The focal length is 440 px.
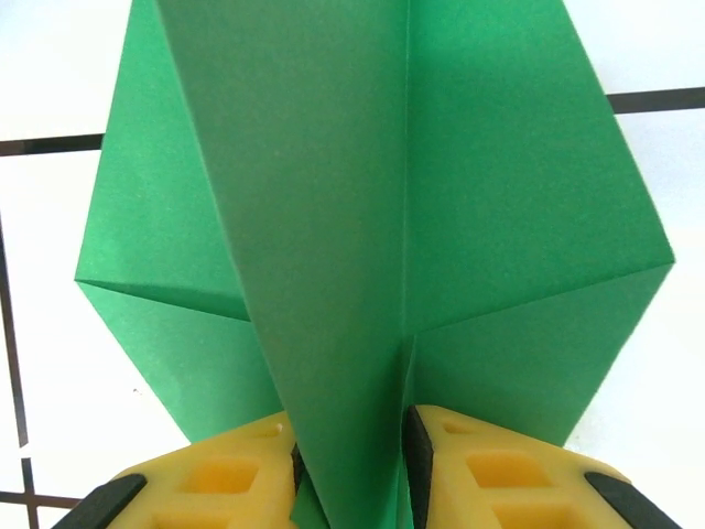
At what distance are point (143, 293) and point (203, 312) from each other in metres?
0.013

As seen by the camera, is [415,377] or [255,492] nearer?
[255,492]

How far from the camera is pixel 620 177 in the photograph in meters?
0.082

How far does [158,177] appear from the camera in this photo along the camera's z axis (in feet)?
0.297

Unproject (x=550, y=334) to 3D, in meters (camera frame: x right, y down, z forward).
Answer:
(0.040, 0.013, 0.087)

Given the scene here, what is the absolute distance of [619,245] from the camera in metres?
0.084

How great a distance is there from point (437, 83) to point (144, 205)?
0.214 ft

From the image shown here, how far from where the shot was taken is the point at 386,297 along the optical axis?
0.087 metres

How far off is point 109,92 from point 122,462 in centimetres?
9.9

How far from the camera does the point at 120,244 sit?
90mm

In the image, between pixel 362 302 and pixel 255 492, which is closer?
pixel 255 492

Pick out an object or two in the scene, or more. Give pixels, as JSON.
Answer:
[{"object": "green paper plane", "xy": [332, 220]}]

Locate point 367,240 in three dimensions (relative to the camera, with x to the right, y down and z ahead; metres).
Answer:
(0.003, -0.005, 0.081)

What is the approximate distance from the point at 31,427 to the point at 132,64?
0.106m

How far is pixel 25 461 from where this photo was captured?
12.6cm

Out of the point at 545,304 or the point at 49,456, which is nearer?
the point at 545,304

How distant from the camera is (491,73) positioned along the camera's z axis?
0.084 m

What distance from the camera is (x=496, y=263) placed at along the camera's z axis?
88mm
